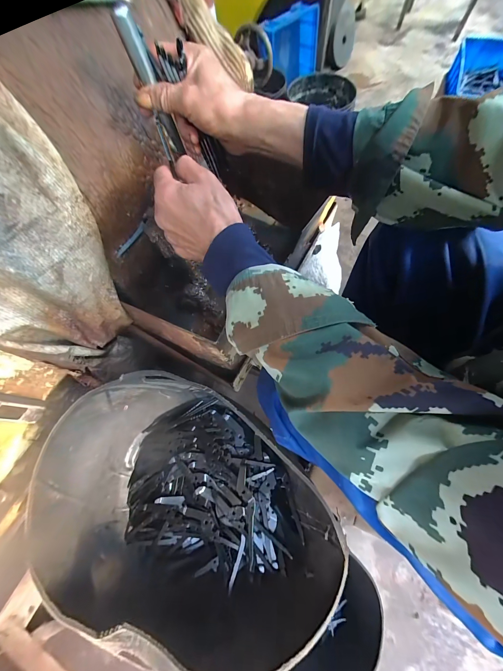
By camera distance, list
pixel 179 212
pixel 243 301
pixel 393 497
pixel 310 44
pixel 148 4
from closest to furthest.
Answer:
pixel 393 497, pixel 243 301, pixel 179 212, pixel 148 4, pixel 310 44

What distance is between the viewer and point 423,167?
0.24 meters

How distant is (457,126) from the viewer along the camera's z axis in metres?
0.22

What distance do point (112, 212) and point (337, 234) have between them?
1.411 feet

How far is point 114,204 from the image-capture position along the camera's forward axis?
363 millimetres

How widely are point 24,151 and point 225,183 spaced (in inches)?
17.25

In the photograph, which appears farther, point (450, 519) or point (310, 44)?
point (310, 44)

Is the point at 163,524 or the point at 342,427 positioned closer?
the point at 342,427

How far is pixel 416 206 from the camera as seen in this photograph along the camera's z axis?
26.6 centimetres

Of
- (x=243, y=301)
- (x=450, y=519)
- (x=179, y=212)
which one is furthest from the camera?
(x=179, y=212)

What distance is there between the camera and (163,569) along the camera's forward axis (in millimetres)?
419

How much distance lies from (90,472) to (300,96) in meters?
1.89

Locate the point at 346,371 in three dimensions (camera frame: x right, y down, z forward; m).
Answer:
(0.068, 0.026, 0.178)

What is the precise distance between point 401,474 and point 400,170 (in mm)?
263

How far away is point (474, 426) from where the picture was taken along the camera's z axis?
0.479 feet

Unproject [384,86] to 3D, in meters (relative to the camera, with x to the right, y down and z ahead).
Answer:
(0.985, -1.835, 1.888)

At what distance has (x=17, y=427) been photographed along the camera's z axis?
0.40 metres

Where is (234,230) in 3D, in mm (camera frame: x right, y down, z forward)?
(-16, -98, 238)

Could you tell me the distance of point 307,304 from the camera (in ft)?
0.68

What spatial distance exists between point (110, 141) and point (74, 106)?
45 millimetres

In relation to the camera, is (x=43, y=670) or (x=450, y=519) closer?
(x=450, y=519)

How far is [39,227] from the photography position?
0.27 m

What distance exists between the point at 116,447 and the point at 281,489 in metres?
0.31
